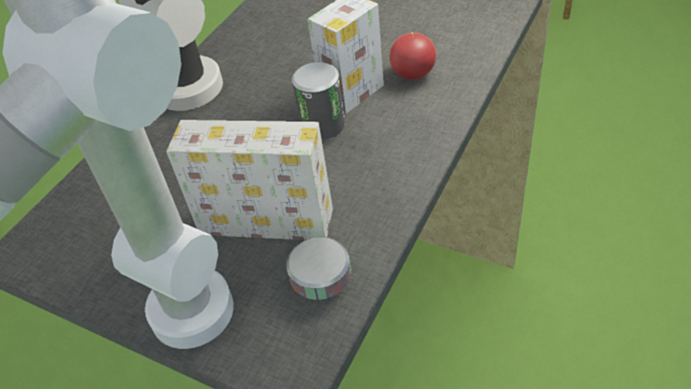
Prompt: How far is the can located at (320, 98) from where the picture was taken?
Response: The camera's distance to the can located at (320, 98) comes out to 41.2 inches.

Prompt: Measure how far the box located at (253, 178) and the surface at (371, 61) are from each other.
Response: The estimated distance from the surface at (371, 61) to the box located at (253, 178) is 14.2 inches.

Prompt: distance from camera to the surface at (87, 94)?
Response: The distance from the camera to the surface at (87, 94) is 17.8 inches.

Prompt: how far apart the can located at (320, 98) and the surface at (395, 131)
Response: The actual distance between the can located at (320, 98) and the surface at (395, 131) is close to 5.7 inches.

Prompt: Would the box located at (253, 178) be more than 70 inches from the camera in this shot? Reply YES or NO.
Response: NO.

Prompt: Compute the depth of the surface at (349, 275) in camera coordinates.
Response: The surface at (349, 275) has a depth from the camera of 35.8 inches.

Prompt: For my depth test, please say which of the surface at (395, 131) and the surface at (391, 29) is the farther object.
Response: Ranking the surface at (395, 131) and the surface at (391, 29) by depth, the farther comes out as the surface at (391, 29).

